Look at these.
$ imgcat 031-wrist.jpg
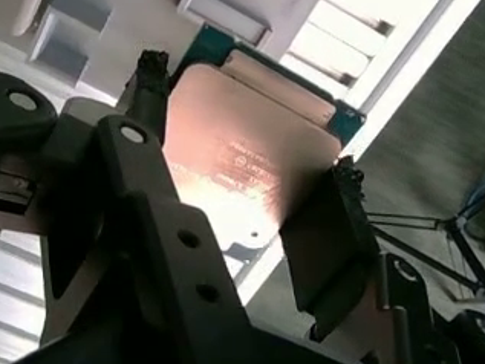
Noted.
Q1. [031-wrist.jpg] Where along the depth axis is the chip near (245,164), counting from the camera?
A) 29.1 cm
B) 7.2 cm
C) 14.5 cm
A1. C

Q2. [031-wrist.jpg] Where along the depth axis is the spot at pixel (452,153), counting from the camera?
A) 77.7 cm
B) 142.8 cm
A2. B

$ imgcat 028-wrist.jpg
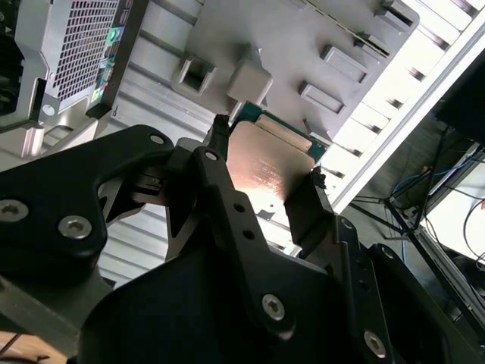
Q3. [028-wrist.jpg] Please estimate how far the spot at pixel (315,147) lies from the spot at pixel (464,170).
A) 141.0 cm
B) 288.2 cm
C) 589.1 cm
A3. A

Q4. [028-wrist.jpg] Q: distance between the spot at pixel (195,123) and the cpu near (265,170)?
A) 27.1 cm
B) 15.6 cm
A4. A

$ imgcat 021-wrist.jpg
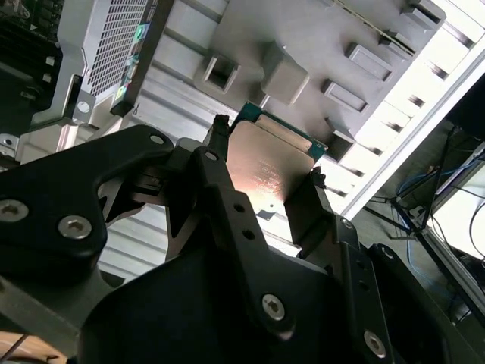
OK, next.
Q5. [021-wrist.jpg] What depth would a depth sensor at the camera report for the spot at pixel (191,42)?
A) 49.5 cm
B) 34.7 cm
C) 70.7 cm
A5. B

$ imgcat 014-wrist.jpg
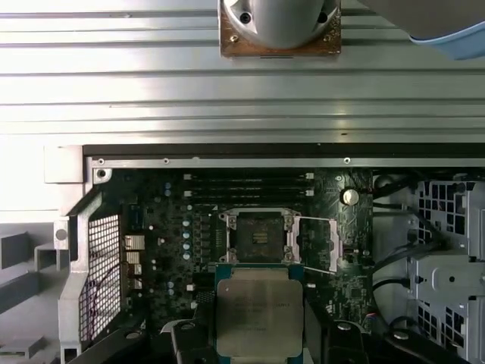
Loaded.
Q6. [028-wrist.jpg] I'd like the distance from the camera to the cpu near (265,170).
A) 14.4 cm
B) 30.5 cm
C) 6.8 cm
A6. A

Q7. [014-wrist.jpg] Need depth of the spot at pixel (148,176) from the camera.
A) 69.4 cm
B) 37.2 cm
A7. B

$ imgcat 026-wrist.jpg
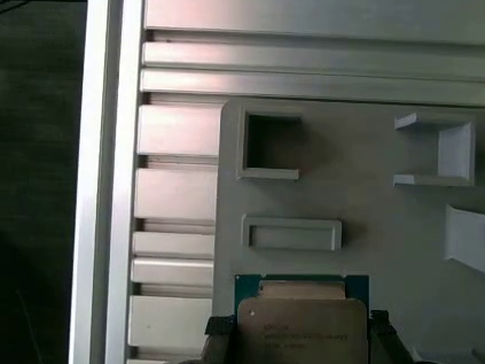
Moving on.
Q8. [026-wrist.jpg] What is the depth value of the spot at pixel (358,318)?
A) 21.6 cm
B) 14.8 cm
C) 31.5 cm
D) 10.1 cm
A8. B

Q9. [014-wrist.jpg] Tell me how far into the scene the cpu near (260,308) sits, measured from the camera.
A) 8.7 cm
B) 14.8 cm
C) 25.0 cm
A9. B

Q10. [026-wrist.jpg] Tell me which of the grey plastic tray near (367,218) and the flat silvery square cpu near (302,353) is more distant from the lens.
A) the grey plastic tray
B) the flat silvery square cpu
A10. A

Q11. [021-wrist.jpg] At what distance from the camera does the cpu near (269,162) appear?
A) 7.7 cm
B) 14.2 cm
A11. B

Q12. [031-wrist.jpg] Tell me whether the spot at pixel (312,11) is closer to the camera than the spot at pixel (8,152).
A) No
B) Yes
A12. A

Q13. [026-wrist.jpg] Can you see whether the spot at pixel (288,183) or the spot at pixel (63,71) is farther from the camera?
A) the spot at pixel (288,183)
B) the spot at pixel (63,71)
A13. B

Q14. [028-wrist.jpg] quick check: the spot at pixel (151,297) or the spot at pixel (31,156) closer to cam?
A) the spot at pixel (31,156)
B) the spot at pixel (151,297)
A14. B

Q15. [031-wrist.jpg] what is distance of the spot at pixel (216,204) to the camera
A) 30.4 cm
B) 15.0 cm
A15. B

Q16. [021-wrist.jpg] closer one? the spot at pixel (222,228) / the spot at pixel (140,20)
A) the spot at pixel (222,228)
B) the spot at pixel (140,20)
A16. A

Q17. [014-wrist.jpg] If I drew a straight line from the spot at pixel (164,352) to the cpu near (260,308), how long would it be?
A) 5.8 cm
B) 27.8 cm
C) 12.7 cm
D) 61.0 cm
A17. A

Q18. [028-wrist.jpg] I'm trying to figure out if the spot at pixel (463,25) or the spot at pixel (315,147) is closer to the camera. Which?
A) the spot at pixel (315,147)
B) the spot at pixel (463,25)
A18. A

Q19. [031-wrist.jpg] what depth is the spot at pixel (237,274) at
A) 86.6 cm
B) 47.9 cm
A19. B

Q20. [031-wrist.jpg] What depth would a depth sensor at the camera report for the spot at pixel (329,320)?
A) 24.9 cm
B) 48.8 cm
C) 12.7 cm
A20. C

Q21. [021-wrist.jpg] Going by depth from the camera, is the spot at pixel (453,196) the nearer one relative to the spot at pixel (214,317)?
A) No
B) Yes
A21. A

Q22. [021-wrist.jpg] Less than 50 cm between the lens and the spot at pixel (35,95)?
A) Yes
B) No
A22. A

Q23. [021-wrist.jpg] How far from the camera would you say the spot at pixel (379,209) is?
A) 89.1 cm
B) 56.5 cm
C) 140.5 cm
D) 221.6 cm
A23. C

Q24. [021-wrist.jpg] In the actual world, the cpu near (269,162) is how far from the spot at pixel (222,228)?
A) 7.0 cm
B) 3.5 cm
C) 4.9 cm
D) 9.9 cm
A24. A

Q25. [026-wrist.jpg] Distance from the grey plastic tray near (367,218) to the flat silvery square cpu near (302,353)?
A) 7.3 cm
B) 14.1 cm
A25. B

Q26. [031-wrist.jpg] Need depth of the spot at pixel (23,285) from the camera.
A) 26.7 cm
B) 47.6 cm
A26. B

